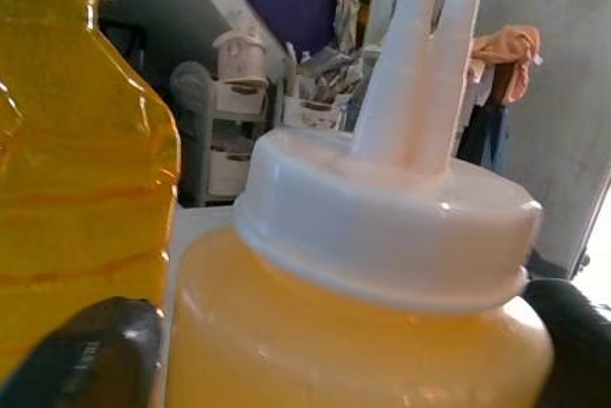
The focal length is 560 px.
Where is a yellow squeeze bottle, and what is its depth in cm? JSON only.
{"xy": [362, 357], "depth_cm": 6.5}
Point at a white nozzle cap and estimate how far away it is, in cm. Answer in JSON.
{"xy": [387, 230], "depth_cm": 6.2}
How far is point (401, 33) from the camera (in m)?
0.065
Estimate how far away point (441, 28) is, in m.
0.065
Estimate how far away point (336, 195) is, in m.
0.062
